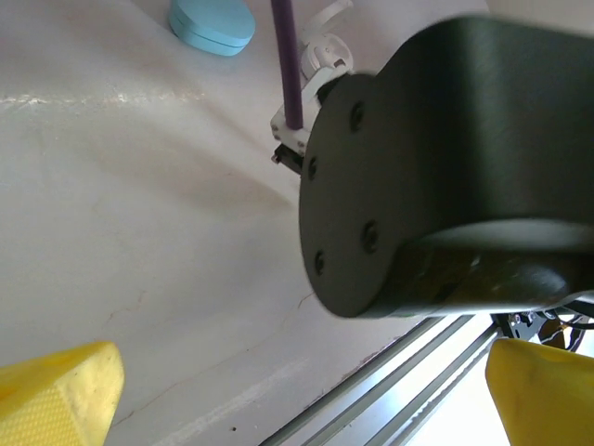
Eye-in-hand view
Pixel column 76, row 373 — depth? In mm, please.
Close to 77 mm.
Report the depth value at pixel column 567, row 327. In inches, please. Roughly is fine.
I'd estimate 18 in.
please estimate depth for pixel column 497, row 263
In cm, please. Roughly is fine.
Maybe 7 cm.
